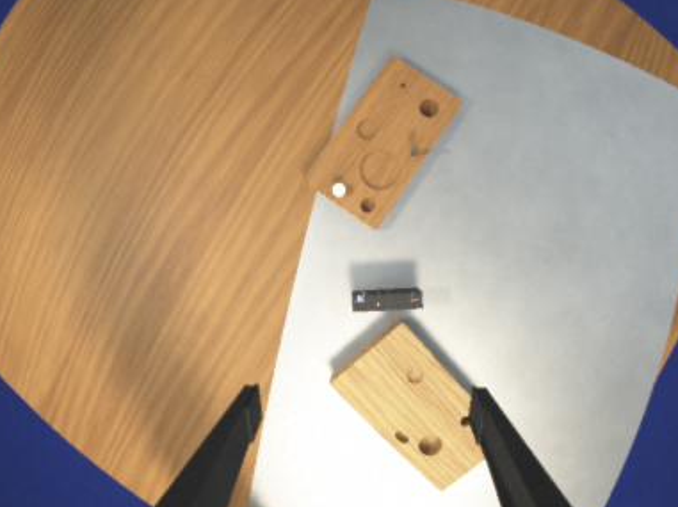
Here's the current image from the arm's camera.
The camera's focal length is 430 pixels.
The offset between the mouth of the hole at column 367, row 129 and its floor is 4 millimetres.
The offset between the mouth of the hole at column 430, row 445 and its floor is 13 millimetres.
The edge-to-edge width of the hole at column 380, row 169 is 36 millimetres.
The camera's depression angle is 87 degrees.
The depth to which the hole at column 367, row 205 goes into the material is 8 millimetres.
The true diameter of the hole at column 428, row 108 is 18 millimetres.
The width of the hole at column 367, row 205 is 13 millimetres.
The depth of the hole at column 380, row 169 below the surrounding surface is 4 millimetres.
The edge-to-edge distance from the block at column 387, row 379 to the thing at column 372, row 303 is 12 millimetres.
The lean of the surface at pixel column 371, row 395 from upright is 90 degrees.
